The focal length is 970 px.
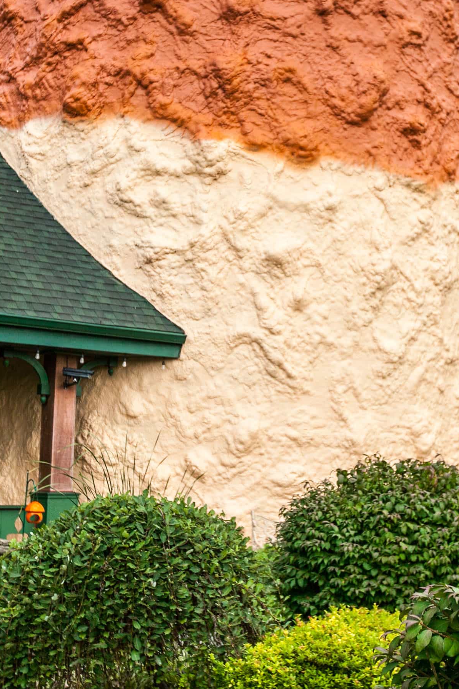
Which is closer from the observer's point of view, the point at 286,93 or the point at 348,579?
the point at 348,579

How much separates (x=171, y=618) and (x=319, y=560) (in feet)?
9.52

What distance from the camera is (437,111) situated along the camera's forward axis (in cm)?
1223

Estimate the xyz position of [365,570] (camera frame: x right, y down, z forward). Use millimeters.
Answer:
(1137, 1882, 8201)

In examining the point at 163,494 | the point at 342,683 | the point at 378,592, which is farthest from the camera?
the point at 163,494

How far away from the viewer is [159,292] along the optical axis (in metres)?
11.3

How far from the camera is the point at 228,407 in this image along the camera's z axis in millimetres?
10925

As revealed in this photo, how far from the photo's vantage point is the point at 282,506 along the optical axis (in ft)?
35.7

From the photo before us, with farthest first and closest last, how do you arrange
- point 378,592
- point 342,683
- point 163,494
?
1. point 163,494
2. point 378,592
3. point 342,683

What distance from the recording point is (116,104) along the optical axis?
1157 cm

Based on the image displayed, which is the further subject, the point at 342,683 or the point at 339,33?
the point at 339,33

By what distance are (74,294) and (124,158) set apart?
183 cm

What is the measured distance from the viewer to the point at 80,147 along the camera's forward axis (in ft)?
38.7

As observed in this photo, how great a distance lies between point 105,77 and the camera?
38.2 feet

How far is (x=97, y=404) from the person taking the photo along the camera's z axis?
11.3 meters

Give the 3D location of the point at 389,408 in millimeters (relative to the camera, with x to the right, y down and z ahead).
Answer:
(1894, 754, 11487)

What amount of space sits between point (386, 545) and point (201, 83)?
5926 millimetres

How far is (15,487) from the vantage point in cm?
1162

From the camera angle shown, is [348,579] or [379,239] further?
[379,239]

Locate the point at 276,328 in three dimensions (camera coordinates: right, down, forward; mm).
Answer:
(536, -179, 10958)

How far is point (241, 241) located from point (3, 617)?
6.27 metres

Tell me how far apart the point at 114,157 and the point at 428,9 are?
4.55m

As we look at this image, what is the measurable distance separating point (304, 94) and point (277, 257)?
6.62 ft
